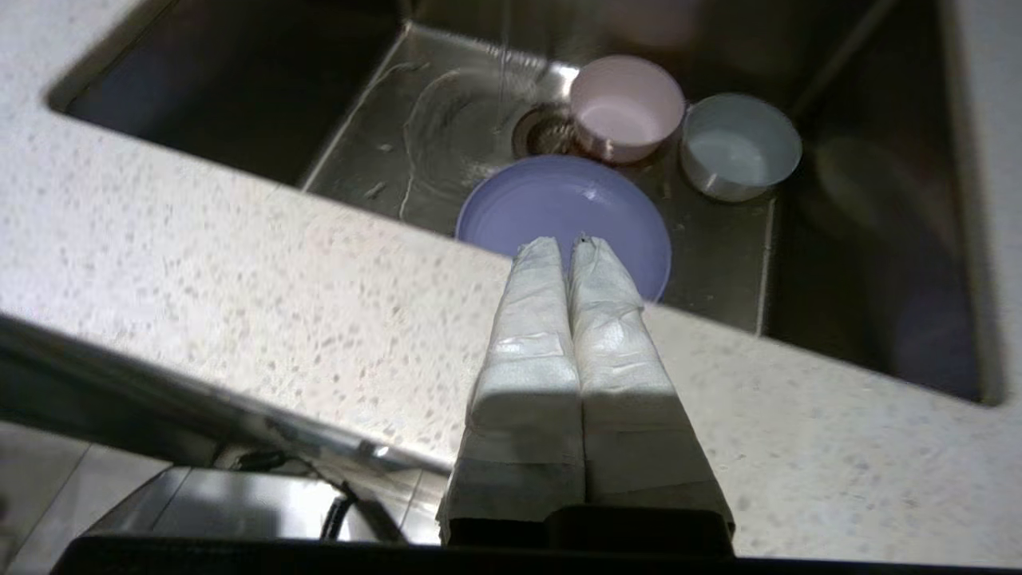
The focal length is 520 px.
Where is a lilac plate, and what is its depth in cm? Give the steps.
Location: (559, 196)
Edges: (477, 186), (670, 246)
Apparent span = √((670 − 477)² + (246 − 186)²) = 202 px
True span ≈ 19.5 cm
Distance = focal length × true span ÷ apparent span = 520 × 19.5 ÷ 202 = 50.2 cm
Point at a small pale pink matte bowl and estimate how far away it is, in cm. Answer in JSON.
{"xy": [626, 97], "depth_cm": 58.0}
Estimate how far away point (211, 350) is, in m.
0.212
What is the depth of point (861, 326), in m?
0.359
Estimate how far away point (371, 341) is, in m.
0.218
